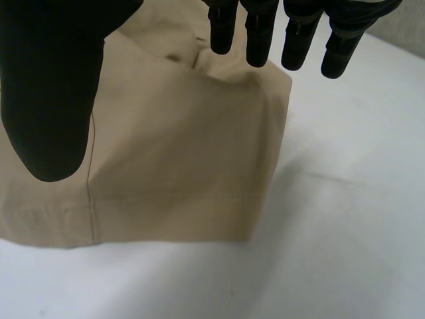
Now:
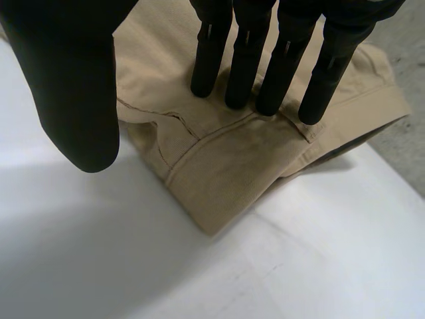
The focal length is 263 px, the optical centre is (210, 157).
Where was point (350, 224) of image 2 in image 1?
[408, 156]
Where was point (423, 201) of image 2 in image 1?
out of view
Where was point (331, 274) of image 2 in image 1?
[395, 203]
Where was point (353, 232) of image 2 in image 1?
[412, 161]
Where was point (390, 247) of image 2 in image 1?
out of view
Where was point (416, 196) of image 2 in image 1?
out of view
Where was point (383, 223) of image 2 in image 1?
out of view
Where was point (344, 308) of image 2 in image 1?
[412, 226]
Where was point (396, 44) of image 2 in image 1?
out of view
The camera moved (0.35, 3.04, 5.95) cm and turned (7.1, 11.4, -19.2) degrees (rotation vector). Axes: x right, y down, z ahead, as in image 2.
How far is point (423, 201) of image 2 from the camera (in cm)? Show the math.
Match in image 1: out of view, so can't triangulate
Depth by eye ≈ 50.6 cm
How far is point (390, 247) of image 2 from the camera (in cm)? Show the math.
Match in image 1: out of view, so can't triangulate
Depth by eye ≈ 26.5 cm
